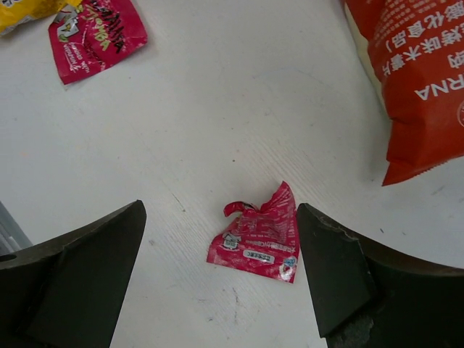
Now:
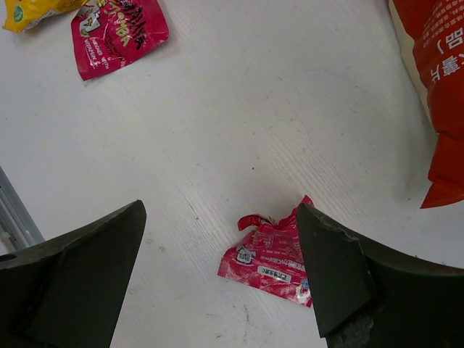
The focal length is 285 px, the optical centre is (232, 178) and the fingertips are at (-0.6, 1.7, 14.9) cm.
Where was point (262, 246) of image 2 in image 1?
[247, 230]
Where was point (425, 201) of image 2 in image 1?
[385, 179]
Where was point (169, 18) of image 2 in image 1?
[146, 23]
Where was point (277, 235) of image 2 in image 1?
[260, 219]
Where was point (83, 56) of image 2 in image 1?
[62, 60]
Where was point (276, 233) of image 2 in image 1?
[259, 217]
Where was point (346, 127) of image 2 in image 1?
[314, 119]
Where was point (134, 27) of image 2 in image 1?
[113, 32]
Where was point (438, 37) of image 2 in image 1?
[387, 38]
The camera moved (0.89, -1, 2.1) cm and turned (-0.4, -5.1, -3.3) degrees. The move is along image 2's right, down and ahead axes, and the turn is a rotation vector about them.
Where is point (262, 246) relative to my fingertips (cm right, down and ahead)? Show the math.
Match in image 1: (247, 230)
Lens distortion: small
Corrected for the turn = (247, 230) rotated by (0.4, 5.1, 3.3) degrees = (270, 230)
Parallax in y = 230 - 246 = -16 px
Pixels from centre = 230 - 178 = 52 px
Depth = (focal length × move down - pixels from centre × move ahead) / parallax = (285 × (-1) - 52 × 2.1) / (-16) = (-285 - 109.2) / (-16) = -394.2 / (-16) = 24.6 cm
Right of the camera = (x - centre x) × depth / focal length = (262 - 232) × 24.6 / 285 = 2.6 cm
Down from the camera = (y - centre y) × depth / focal length = (246 - 178) × 24.6 / 285 = 5.9 cm
Offset = (right, down, depth) - fingertips = (2.6, 5.9, 24.6) - (-0.6, 1.7, 14.9) = (3.2, 4.2, 9.7) cm
Between the fingers? no
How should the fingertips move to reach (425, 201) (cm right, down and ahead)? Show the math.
Match in image 1: (385, 179)
Lens distortion: small
Corrected for the turn = (385, 179) rotated by (0.4, 5.1, 3.3) degrees = (419, 187)
Parallax in y = 187 - 201 = -14 px
Pixels from centre = 187 - 178 = 9 px
Depth = (focal length × move down - pixels from centre × move ahead) / parallax = (285 × (-1) - 9 × 2.1) / (-14) = (-285 - 18.9) / (-14) = -303.9 / (-14) = 21.7 cm
Right of the camera ≈ 14.9 cm
Down from the camera ≈ 1.8 cm
Offset = (right, down, depth) - fingertips = (14.9, 1.8, 21.7) - (-0.6, 1.7, 14.9) = (15.5, 0.1, 6.8) cm
Between the fingers? no
